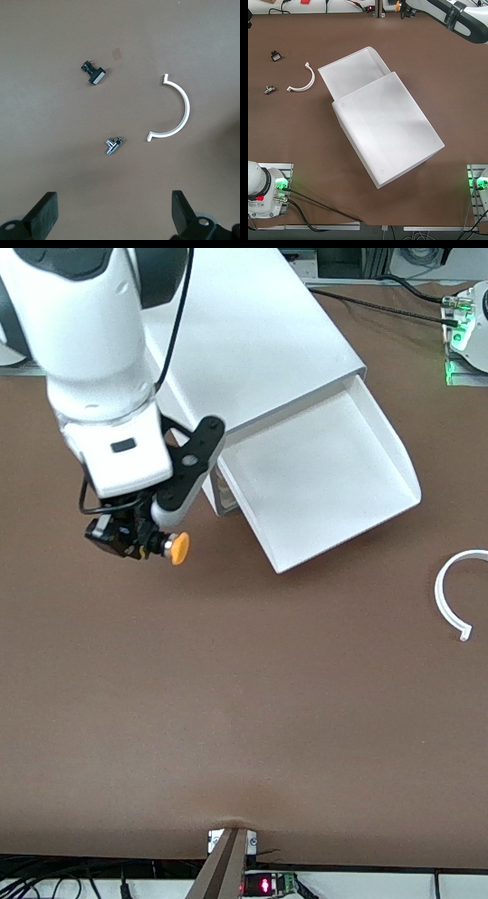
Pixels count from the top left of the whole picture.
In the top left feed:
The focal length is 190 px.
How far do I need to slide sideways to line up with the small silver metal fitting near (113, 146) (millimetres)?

Left by 32 mm.

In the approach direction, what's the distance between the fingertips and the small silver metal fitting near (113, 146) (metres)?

0.393 m.

